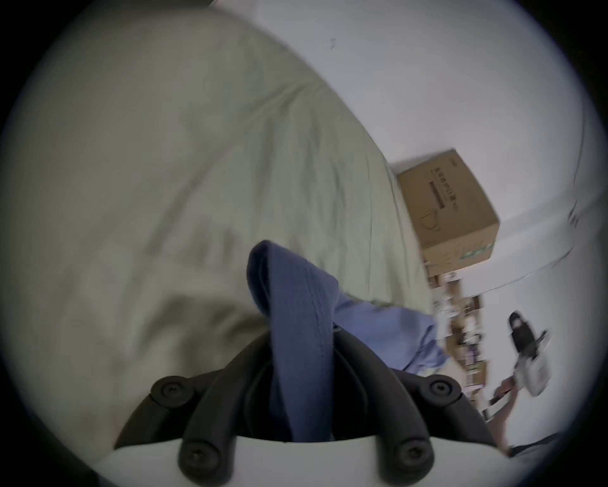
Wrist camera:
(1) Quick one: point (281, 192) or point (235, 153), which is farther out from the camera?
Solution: point (281, 192)
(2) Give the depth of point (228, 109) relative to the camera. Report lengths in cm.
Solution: 16.4
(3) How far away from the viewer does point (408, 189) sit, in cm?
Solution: 101.2
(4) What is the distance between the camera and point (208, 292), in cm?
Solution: 10.7
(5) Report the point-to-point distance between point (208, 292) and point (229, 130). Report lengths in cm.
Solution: 16.4
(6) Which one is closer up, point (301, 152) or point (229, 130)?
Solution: point (229, 130)
